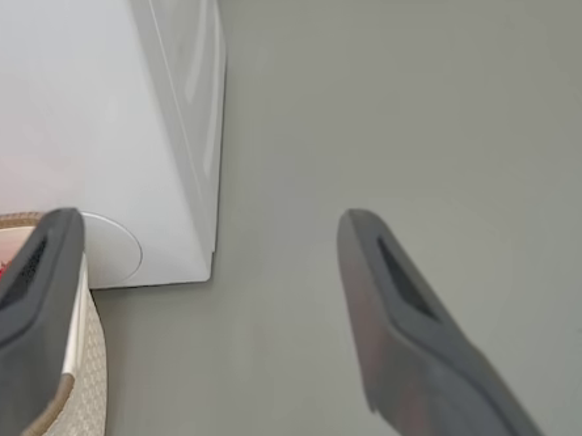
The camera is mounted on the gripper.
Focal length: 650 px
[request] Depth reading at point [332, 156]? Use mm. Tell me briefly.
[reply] Maybe 737 mm.
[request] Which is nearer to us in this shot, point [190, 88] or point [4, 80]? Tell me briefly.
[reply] Point [4, 80], by the look of it.
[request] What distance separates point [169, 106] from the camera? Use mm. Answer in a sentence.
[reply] The depth is 489 mm.
